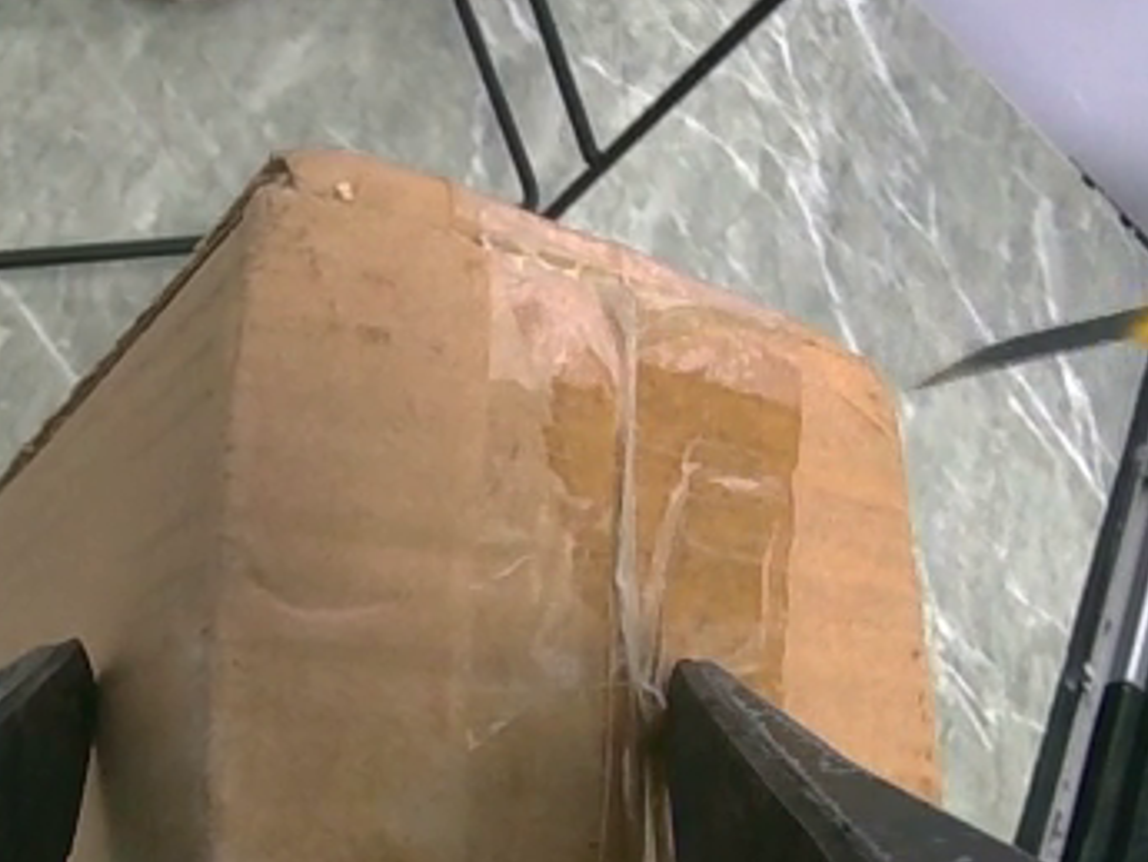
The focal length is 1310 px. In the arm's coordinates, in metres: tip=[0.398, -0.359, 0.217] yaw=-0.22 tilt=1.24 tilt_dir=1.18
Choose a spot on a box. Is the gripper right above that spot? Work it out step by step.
Box: pixel (387, 520)
Going straight down, the gripper lands at: (373, 685)
Offset right in the image ≈ -0.009 m
Offset up in the image ≈ 0.012 m
Image right, in the arm's axes = (cos(yaw), sin(yaw)) = (cos(-0.22), sin(-0.22)) = (0.976, -0.218)
Image up, in the arm's axes = (-sin(yaw), cos(yaw)) = (0.218, 0.976)
Move = offset right × image right + offset up × image up = -0.009 × (0.976, -0.218) + 0.012 × (0.218, 0.976) = (-0.006, 0.014) m
Goal = tip + move = (0.398, -0.359) + (-0.006, 0.014) = (0.392, -0.345) m
Length of the move = √((-0.006)² + 0.014²) = 0.015 m
Lined up (within 0.02 m)? 0.015 < 0.02, so yes
